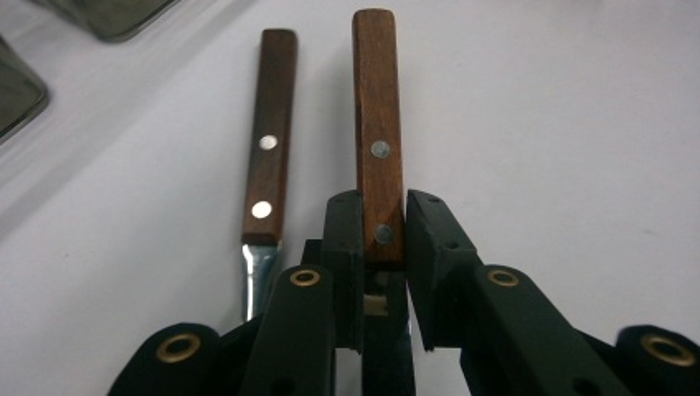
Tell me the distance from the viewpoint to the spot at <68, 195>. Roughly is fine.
about 13cm
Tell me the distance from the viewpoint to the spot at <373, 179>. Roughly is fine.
about 10cm
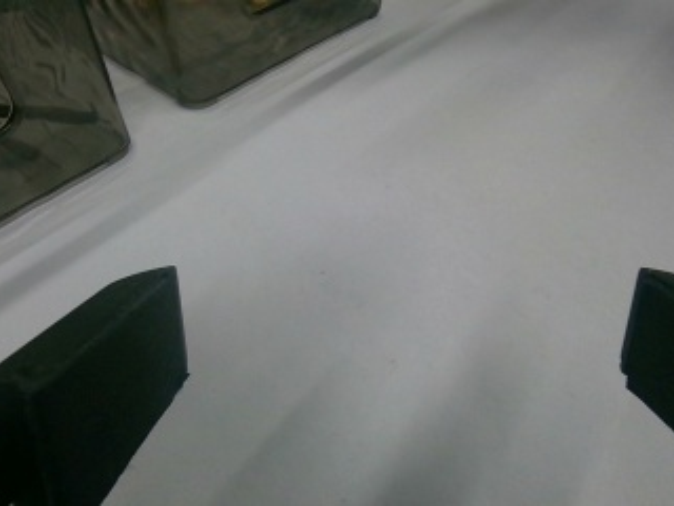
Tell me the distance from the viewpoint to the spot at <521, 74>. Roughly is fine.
about 25cm
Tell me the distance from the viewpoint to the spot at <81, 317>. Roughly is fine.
about 7cm
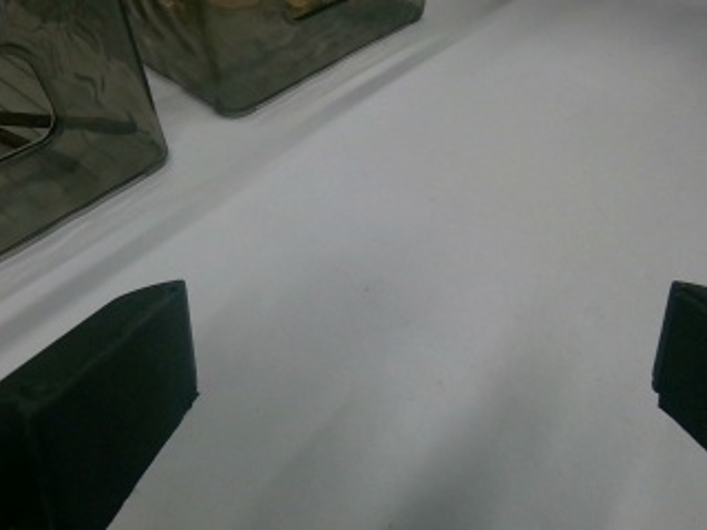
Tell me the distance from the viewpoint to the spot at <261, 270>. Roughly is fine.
about 17cm
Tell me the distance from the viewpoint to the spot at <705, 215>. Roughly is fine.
about 19cm
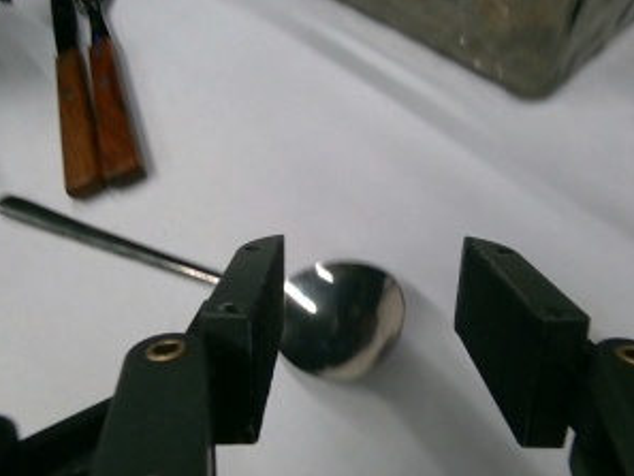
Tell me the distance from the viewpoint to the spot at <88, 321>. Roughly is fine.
about 17cm
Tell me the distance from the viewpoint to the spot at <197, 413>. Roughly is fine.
about 5cm
